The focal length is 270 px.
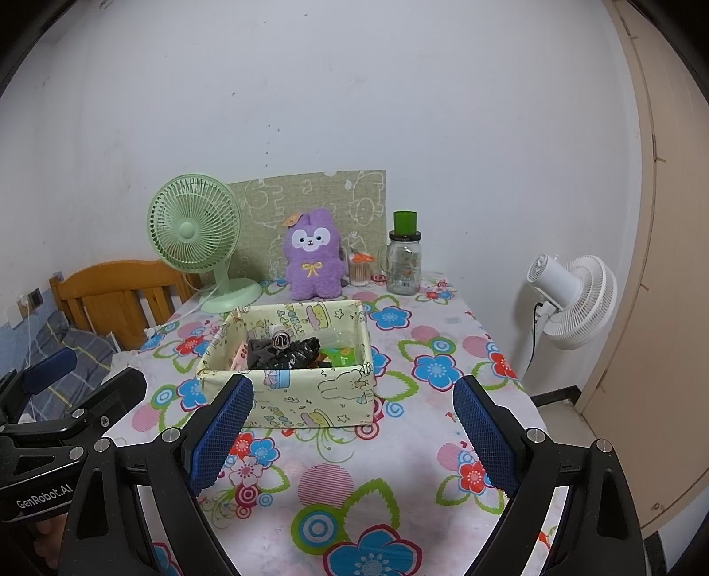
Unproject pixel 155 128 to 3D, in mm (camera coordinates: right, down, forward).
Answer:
(-582, -517, 518)

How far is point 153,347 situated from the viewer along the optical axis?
0.46m

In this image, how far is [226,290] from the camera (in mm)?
630

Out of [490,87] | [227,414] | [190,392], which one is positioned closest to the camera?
[227,414]

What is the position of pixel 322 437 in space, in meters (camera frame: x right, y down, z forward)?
(-0.035, 0.159, 0.296)

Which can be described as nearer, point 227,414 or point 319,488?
point 227,414

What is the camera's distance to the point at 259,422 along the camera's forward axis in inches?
11.52

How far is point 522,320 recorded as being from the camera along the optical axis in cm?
82.0

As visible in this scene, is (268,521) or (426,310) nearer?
(268,521)

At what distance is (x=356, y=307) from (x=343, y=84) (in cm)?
56.6

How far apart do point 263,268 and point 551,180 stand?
913mm

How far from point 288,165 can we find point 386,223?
0.977 ft

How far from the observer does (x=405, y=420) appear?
31.2cm

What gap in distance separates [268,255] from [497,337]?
789 millimetres

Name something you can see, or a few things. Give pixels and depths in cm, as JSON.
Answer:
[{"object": "fabric box", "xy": [288, 399], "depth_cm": 27.1}]

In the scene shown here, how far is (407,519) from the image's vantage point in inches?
7.77

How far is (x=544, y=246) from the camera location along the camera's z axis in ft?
2.31

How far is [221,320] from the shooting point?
56.1 cm
